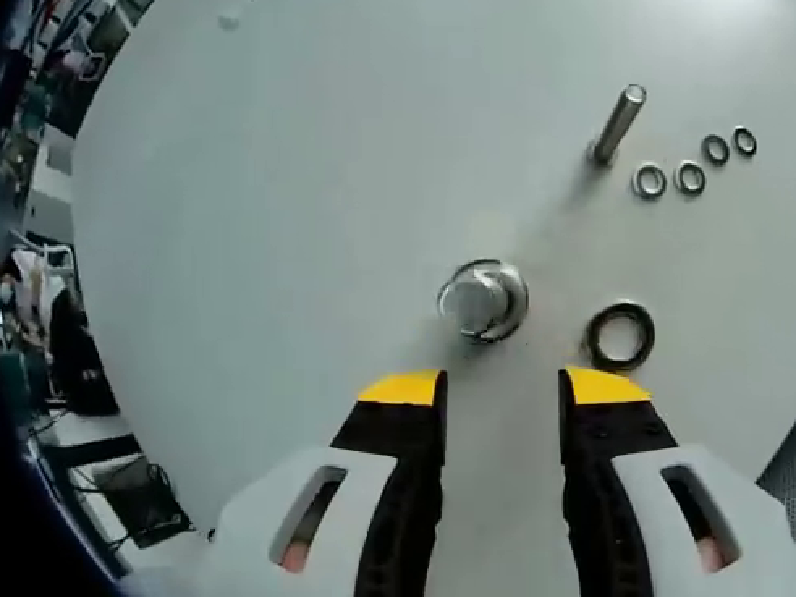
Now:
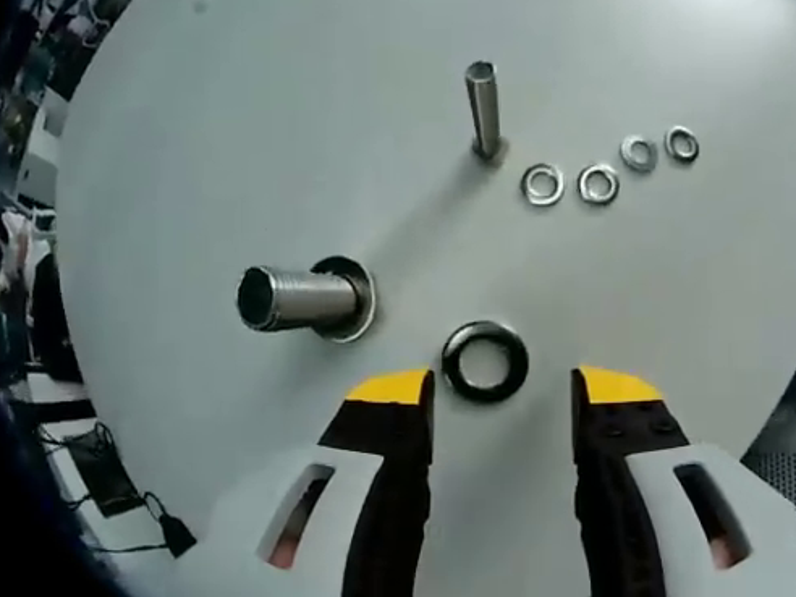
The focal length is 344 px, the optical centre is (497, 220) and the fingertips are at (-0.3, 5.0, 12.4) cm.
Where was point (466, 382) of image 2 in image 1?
[606, 356]
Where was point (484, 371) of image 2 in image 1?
[620, 346]
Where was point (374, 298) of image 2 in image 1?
[523, 293]
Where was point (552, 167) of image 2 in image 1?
[653, 165]
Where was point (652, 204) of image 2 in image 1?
[731, 192]
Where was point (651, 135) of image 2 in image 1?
[721, 133]
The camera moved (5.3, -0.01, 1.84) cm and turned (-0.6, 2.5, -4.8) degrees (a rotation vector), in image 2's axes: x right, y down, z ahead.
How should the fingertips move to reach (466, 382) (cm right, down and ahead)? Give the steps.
In image 1: (606, 356)
Lens distortion: too large to triangulate
Depth ≈ 13.2 cm
Right of the camera ≈ -1.3 cm
Down from the camera ≈ 6.8 cm
Offset = (right, down, depth) - fingertips = (-1.3, 6.8, 13.2) - (-0.3, 5.0, 12.4) = (-1.0, 1.8, 0.8) cm
If I closed now, would that point be between the fingertips? maybe
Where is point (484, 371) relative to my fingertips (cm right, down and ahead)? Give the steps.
In image 1: (620, 346)
Lens distortion: too large to triangulate
Depth ≈ 13.5 cm
Right of the camera ≈ -0.5 cm
Down from the camera ≈ 6.3 cm
Offset = (right, down, depth) - fingertips = (-0.5, 6.3, 13.5) - (-0.3, 5.0, 12.4) = (-0.2, 1.3, 1.1) cm
If I closed now, would that point be between the fingertips? maybe
